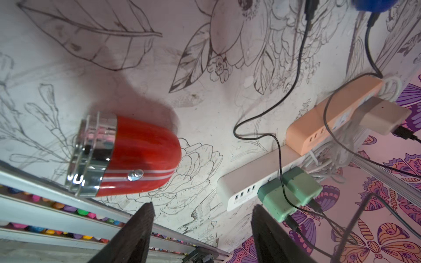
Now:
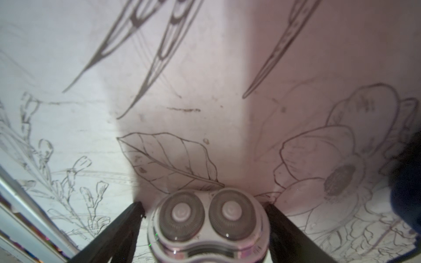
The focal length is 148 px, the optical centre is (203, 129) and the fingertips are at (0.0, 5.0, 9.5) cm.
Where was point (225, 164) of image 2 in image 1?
[148, 2]
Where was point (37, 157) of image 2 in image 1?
out of view
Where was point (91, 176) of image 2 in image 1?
[26, 82]
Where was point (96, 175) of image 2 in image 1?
[30, 78]
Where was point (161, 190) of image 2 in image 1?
[109, 68]
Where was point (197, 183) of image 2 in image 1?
[137, 43]
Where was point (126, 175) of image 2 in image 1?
[63, 62]
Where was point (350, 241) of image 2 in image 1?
[278, 59]
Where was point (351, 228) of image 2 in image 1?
[273, 44]
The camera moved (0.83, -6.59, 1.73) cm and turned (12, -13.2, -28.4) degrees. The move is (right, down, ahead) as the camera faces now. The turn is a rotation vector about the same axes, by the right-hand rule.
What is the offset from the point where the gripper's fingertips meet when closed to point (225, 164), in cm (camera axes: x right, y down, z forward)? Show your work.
Same point in image 1: (148, 2)
Lens distortion: small
With the camera's turn undone = (148, 2) rotated by (-12, 13.2, 28.4) degrees = (237, 47)
Disparity in y = 47 - 164 = -117 px
Pixels from centre = 47 - 129 = -82 px
Depth = (focal length * move down - pixels from centre * move ahead) / disparity = (148 * (-6.59) - (-82) * 1.73) / (-117) = (-975.32 - (-141.86)) / (-117) = -833.46 / (-117) = 7.1 cm
Right of the camera = (x - centre x) * depth / focal length = (225 - 203) * 7.1 / 148 = 1.1 cm
Down from the camera = (y - centre y) * depth / focal length = (164 - 129) * 7.1 / 148 = 1.7 cm
Offset = (right, down, depth) - fingertips = (1.1, 1.7, 7.1) - (0.0, 5.0, 9.5) = (1.1, -3.3, -2.4) cm
Would closing now pinch that exact spot? no
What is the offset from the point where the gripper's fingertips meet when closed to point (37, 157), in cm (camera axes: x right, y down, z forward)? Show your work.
Same point in image 1: out of view, so can't triangulate
Depth by eye ≈ 7.7 cm
Right of the camera = (x - centre x) * depth / focal length = (37 - 203) * 7.7 / 148 = -8.6 cm
Down from the camera = (y - centre y) * depth / focal length = (157 - 129) * 7.7 / 148 = 1.5 cm
Offset = (right, down, depth) - fingertips = (-8.6, 1.5, 7.7) - (0.0, 5.0, 9.5) = (-8.6, -3.5, -1.8) cm
Would closing now pinch that exact spot? no
